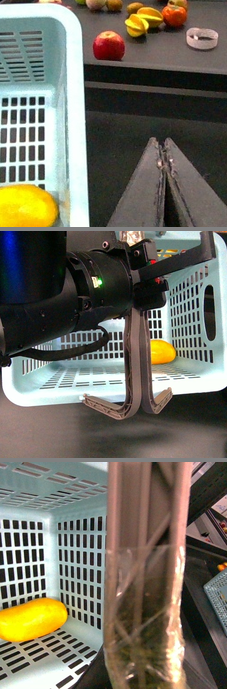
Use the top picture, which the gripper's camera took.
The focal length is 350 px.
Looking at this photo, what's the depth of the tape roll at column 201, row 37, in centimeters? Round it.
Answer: 113 centimeters.
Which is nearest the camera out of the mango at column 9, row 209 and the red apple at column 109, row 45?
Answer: The mango.
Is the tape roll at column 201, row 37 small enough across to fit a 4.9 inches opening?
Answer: Yes.
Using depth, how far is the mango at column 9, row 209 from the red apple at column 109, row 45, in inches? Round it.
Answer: 24 inches.
